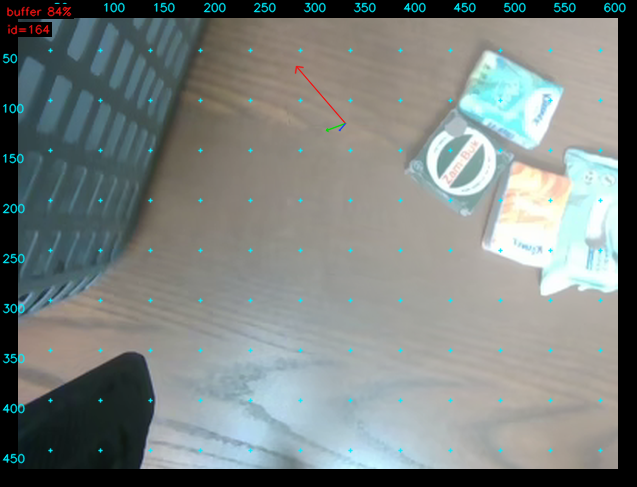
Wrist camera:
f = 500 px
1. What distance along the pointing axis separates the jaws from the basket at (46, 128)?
Approx. 0.142 m
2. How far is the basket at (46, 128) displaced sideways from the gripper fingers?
0.152 m to the left
